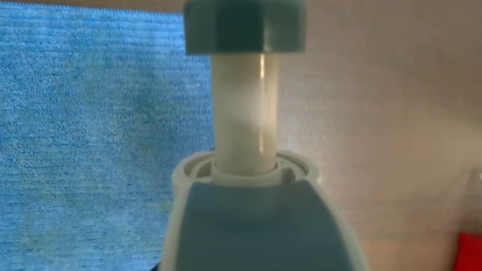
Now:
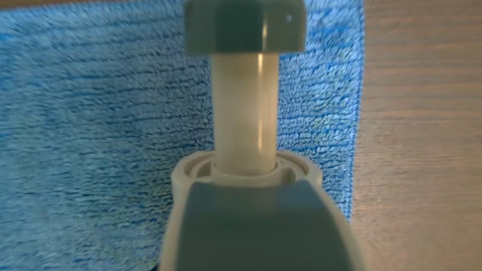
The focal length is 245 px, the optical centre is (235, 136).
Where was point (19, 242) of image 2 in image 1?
[75, 129]
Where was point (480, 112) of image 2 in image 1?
[311, 82]
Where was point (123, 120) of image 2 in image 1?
[143, 68]
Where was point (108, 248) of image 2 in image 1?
[125, 136]
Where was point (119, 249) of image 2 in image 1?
[131, 137]
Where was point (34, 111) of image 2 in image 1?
[97, 58]
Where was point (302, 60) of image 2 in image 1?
hidden
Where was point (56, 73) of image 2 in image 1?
[112, 41]
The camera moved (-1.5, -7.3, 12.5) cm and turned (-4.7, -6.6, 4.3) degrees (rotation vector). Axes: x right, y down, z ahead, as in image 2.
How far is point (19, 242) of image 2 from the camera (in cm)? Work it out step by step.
In image 1: (75, 129)
Lens distortion: small
Corrected for the turn = (75, 129) rotated by (4.7, 6.6, -4.3) degrees = (111, 120)
Shift in y = 120 - 242 = -122 px
Pixels from centre = 120 - 136 = -16 px
Depth = (focal length * move down - pixels from centre * move ahead) / shift = (245 * (-7.3) - (-16) * 12.5) / (-122) = (-1788.5 - (-200)) / (-122) = -1588.5 / (-122) = 13.0 cm
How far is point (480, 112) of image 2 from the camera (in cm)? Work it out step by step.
In image 1: (311, 82)
Lens distortion: small
Corrected for the turn = (311, 82) rotated by (4.7, 6.6, -4.3) degrees = (340, 51)
Shift in x = 340 - 480 = -140 px
Pixels from centre = 340 - 235 = 105 px
Depth = (focal length * move right - pixels from centre * move ahead) / shift = (245 * (-1.5) - 105 * 12.5) / (-140) = (-367.5 - 1312.5) / (-140) = -1680 / (-140) = 12.0 cm
